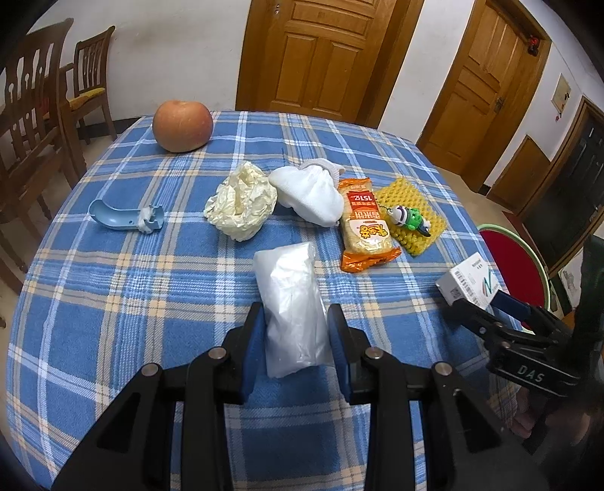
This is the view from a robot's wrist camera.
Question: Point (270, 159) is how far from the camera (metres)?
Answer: Approx. 0.251 metres

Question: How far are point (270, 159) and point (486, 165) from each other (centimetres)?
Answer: Approx. 237.0 centimetres

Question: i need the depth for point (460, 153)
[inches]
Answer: Approx. 68.0 inches

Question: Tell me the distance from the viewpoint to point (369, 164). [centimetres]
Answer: Approx. 29.8 centimetres

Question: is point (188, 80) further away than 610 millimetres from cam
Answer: Yes

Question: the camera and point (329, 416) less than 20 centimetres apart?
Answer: Yes

